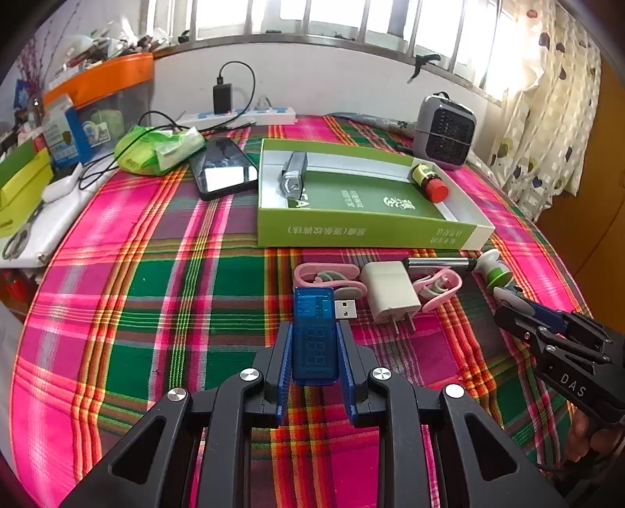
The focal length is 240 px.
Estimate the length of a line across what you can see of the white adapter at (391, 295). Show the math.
Actual size ≈ 4.3 cm
Opposite edges: (381, 261), (399, 320)
Size in the image = √((399 - 381)² + (320 - 261)²) = 62 px
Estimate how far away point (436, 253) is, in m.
0.214
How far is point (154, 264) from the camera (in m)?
0.170
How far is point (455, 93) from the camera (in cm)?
47.1
